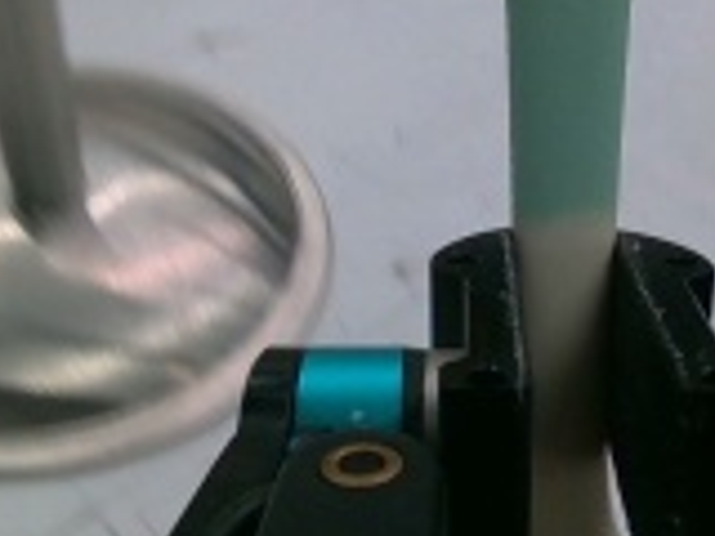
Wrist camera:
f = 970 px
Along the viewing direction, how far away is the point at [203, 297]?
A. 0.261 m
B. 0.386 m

A.

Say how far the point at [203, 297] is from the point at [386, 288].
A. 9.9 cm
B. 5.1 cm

B.

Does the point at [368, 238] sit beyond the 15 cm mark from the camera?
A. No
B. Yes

B.

